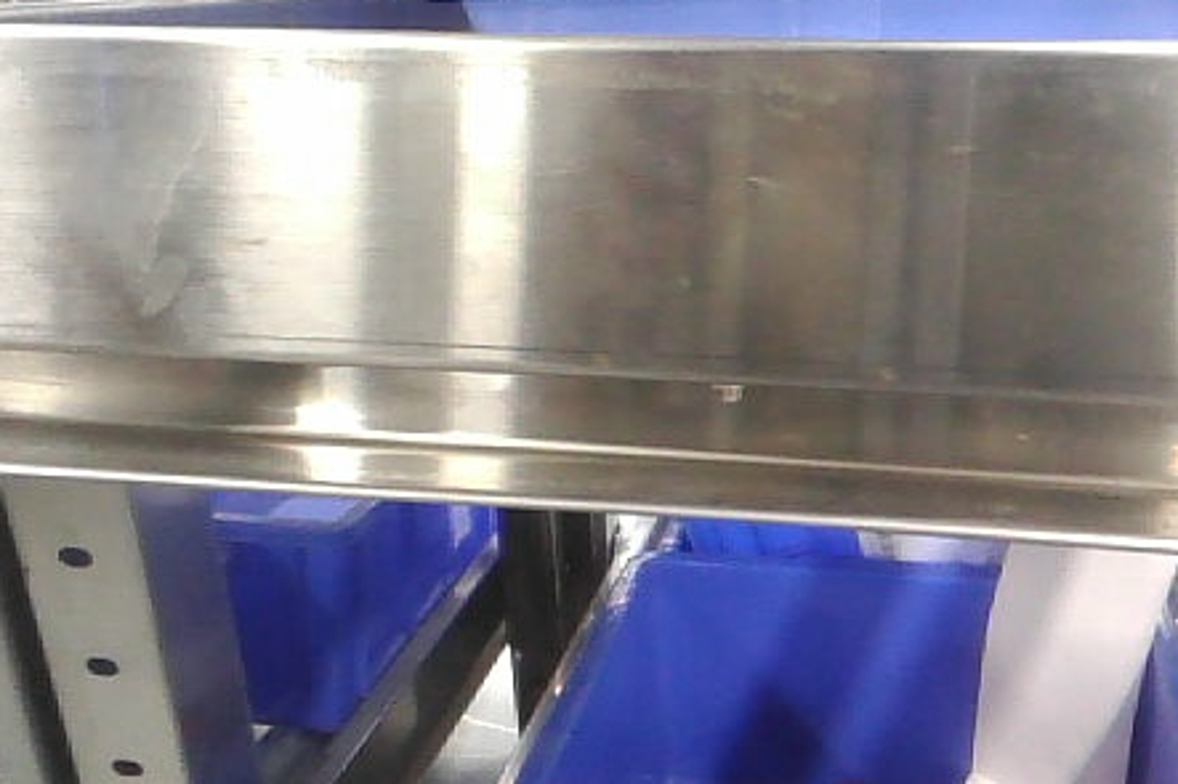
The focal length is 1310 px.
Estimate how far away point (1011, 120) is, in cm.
24.5
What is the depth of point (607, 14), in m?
0.502
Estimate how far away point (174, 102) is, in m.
0.269
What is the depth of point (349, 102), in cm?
26.2
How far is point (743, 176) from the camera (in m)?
0.256
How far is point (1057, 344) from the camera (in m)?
0.254
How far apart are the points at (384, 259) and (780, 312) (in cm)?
8.2
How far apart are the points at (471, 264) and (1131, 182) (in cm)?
13.1
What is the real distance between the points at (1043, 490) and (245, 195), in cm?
18.3
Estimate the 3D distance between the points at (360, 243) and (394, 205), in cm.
1.1
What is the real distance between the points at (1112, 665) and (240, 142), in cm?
67.2
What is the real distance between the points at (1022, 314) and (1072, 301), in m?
0.010
